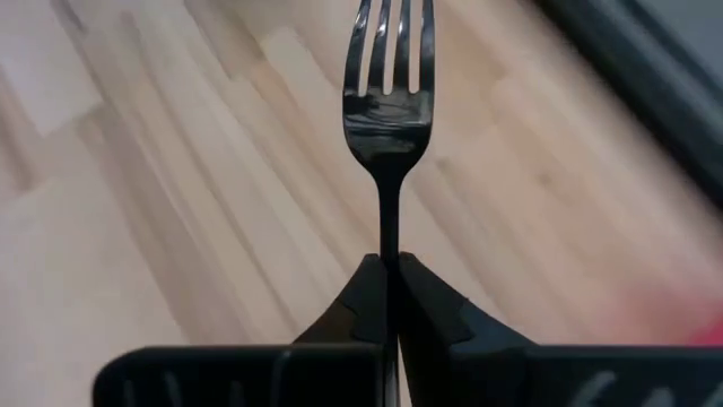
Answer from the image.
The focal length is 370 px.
The surface at 127,66 — depth, in inches? around 8.7 inches
Is the surface at 337,259 farther from the camera than the grey fork at 388,121? Answer yes or no. yes
How far from the camera would you say the surface at 498,180 is, in inches? around 8.1 inches
